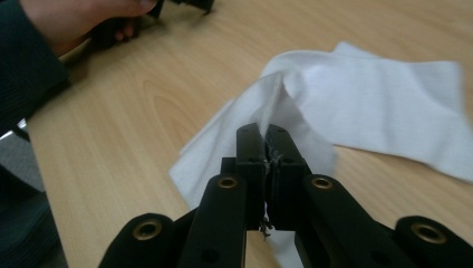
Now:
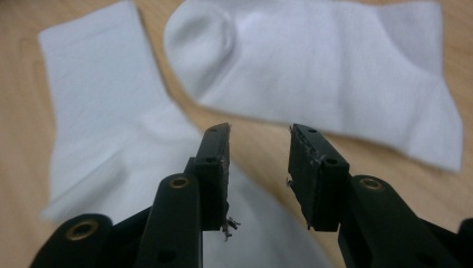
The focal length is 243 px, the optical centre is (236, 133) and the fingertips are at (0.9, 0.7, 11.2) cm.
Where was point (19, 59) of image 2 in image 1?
[144, 95]
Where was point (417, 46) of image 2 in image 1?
[442, 92]
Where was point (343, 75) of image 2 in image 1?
[385, 111]
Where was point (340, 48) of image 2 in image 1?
[383, 92]
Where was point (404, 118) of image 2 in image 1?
[434, 143]
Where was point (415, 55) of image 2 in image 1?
[441, 98]
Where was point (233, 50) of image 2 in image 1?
[302, 92]
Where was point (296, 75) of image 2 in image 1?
[349, 110]
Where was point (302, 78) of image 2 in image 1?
[354, 113]
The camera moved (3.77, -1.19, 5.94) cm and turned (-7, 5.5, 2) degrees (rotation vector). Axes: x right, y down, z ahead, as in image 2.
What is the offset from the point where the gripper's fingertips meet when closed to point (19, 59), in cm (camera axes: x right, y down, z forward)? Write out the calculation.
Same point in image 1: (144, 95)
Lens distortion: small
With the camera's turn undone = (144, 95) rotated by (7, -5.5, -2) degrees = (111, 65)
Disparity in x = 111 - 19 = 92 px
Pixels from centre = 111 - 236 = -125 px
Depth = (focal length * move right - pixels from centre * move ahead) / disparity = (243 * 3.77 - (-125) * 5.94) / 92 = (916.11 - (-742.5)) / 92 = 1658.61 / 92 = 18.0 cm
Right of the camera = (x - centre x) * depth / focal length = (19 - 236) * 18.0 / 243 = -16.1 cm
Down from the camera = (y - centre y) * depth / focal length = (59 - 133) * 18.0 / 243 = -5.5 cm
From the fingertips = (right, down, depth) - fingertips = (-16.1, -5.5, 18.0) - (0.9, 0.7, 11.2) = (-17.0, -6.2, 6.8) cm
Between the fingers? no
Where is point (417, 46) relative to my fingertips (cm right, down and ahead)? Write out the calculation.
Same point in image 1: (442, 92)
Lens distortion: small, but the point shifts too little to triangulate reliably
Estimated depth ~ 13.4 cm
Right of the camera ~ 10.1 cm
Down from the camera ~ -4.9 cm
From the fingertips = (right, down, depth) - fingertips = (10.1, -4.9, 13.4) - (0.9, 0.7, 11.2) = (9.2, -5.6, 2.2) cm
Between the fingers? no
